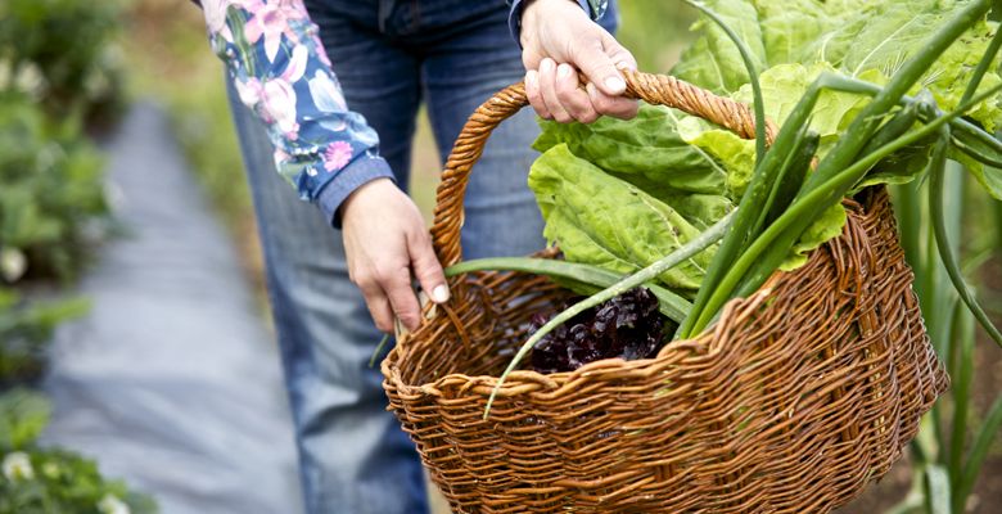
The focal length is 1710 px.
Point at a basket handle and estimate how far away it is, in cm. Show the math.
Position in the image: (519, 100)
Edges: (439, 185), (750, 108)
Size in the image = √((750 − 439)² + (185 − 108)²) = 320 px
Physical size ≈ 28.7 cm
Distance from the camera = focal length × physical size ÷ size in the image = 1710 × 28.7 ÷ 320 = 153.4 cm
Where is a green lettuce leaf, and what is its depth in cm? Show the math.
Position in the image: (649, 161)
Edges: (541, 122), (734, 197)
Size in the image = √((734 − 541)² + (197 − 122)²) = 207 px
Physical size ≈ 19.0 cm
Distance from the camera = focal length × physical size ÷ size in the image = 1710 × 19.0 ÷ 207 = 157.0 cm
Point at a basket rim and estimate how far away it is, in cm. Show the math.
Position in the image: (585, 370)
Edges: (400, 389), (827, 243)
Size in the image = √((827 − 400)² + (389 − 243)²) = 451 px
Physical size ≈ 36.1 cm
Distance from the camera = focal length × physical size ÷ size in the image = 1710 × 36.1 ÷ 451 = 136.9 cm
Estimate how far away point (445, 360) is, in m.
1.65
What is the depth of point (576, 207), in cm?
160.0
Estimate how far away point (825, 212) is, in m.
1.39
